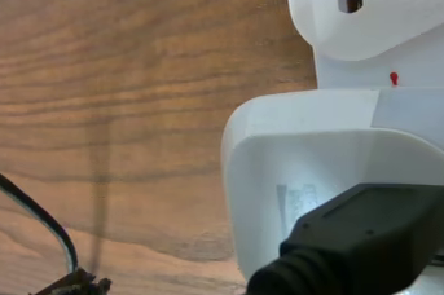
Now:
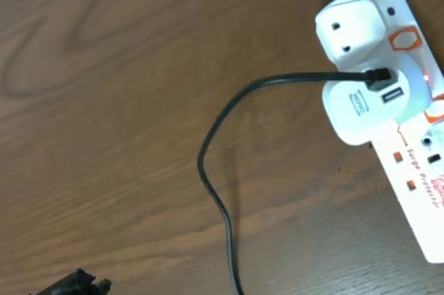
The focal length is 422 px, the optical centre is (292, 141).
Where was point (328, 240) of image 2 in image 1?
out of view
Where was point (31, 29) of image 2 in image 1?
out of view
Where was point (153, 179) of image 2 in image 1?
out of view
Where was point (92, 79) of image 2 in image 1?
out of view
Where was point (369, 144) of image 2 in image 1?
hidden
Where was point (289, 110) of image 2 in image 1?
[211, 88]
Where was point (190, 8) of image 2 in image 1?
out of view
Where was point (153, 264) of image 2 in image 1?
out of view
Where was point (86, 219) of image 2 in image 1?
out of view
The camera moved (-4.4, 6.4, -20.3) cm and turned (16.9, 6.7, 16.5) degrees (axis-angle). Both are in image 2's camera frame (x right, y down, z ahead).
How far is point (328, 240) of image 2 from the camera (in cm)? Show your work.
Same point in image 1: out of view, so can't triangulate
Estimated depth ≈ 34.9 cm
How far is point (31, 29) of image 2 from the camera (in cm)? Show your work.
Same point in image 1: out of view, so can't triangulate
Estimated depth ≈ 44.3 cm
